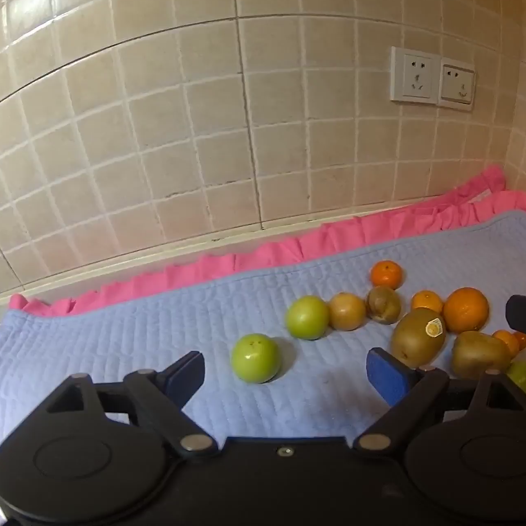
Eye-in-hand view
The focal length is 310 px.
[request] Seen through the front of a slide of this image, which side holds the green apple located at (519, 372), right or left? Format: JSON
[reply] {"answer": "right"}
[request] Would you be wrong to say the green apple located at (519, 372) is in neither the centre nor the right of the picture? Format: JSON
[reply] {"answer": "yes"}
